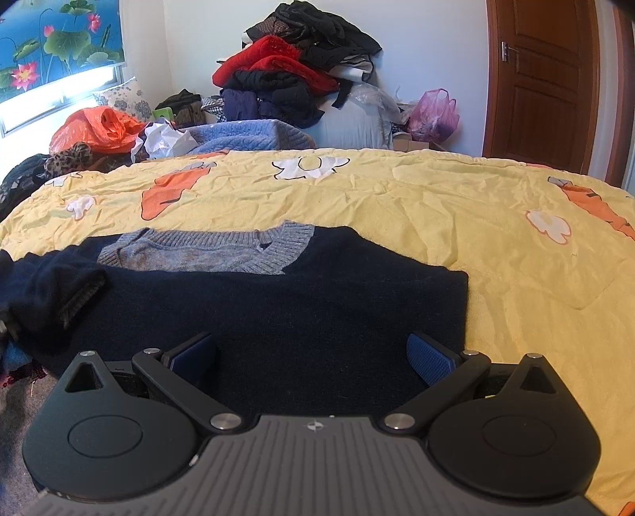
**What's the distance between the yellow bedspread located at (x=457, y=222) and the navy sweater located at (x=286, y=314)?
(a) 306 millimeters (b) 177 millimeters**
b

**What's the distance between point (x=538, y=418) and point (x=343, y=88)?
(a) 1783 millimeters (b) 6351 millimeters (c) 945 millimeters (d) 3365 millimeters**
a

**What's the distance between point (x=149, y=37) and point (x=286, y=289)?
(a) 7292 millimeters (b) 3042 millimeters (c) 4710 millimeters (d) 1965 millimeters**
b

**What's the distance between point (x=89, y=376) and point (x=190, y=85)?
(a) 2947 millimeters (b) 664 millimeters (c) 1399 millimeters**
a

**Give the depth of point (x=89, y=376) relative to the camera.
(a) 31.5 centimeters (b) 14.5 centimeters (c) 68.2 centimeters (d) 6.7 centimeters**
d

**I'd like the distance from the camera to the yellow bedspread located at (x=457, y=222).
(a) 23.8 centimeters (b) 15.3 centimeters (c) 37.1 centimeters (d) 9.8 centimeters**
a

